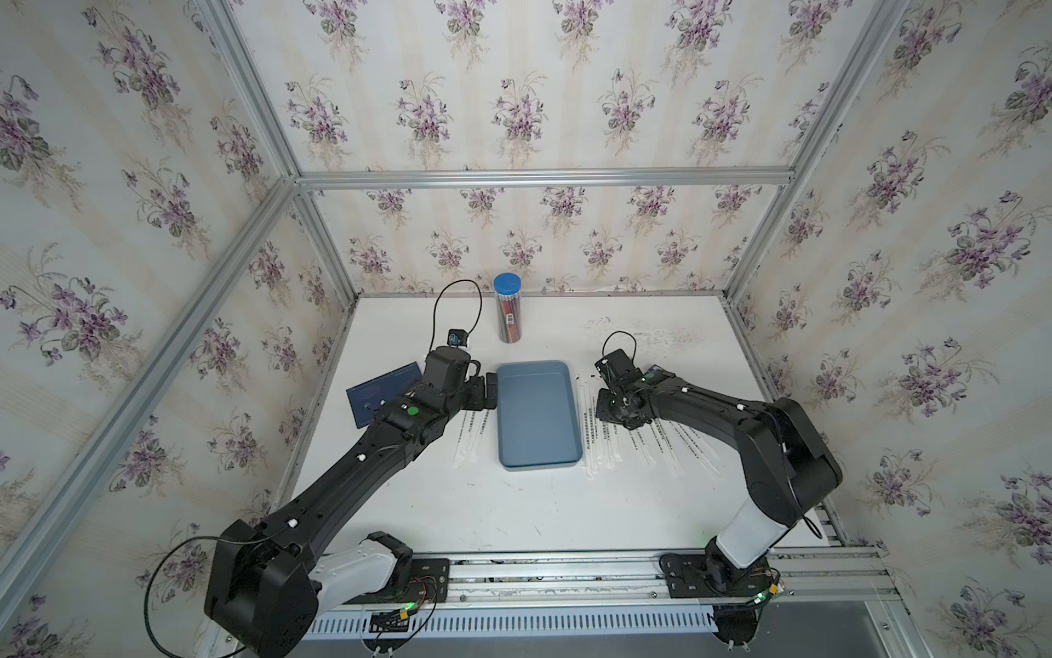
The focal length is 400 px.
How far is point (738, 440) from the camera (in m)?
0.49
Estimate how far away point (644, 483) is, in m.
0.88
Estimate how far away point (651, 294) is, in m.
1.26
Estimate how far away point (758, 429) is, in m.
0.48
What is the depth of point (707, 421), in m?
0.56
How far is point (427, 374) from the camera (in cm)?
60.5
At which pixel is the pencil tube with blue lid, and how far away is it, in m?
(508, 286), 0.978 m
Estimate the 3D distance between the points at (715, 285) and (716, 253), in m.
0.13
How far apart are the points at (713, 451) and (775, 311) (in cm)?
45.4
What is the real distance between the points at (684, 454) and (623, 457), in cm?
14.2
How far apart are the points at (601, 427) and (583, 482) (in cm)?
13.6
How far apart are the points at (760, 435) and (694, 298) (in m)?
0.84
